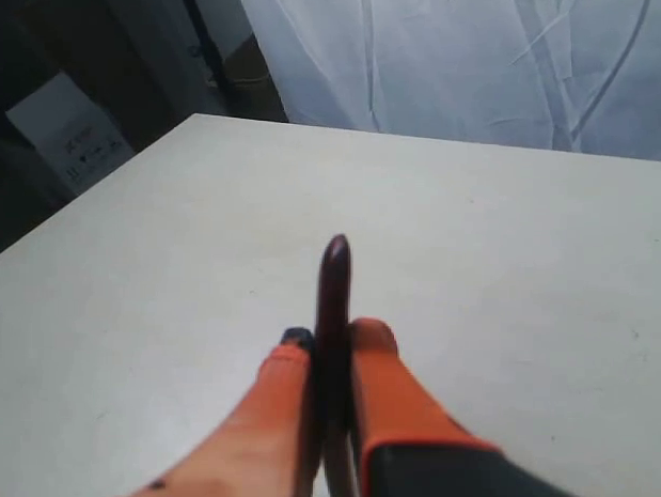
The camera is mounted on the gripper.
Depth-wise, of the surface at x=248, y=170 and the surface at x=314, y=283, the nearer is the surface at x=314, y=283.
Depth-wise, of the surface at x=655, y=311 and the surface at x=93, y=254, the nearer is the surface at x=655, y=311.
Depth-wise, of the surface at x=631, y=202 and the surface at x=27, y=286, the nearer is the surface at x=631, y=202.
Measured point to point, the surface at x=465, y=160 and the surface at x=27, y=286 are 487 millimeters apart.
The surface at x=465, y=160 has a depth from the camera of 522 millimeters.
